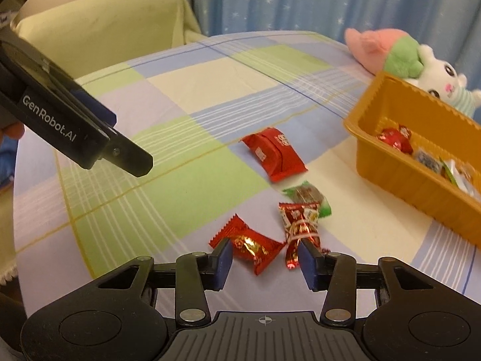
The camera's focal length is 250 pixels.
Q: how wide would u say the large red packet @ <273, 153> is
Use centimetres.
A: 4 centimetres.
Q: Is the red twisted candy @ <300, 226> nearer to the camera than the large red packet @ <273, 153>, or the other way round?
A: The red twisted candy.
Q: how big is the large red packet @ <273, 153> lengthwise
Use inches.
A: 2 inches.
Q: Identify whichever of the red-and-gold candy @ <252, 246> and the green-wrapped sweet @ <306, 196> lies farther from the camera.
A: The green-wrapped sweet.
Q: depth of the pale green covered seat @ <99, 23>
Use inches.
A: 31 inches.
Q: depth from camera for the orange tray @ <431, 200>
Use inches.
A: 8 inches.
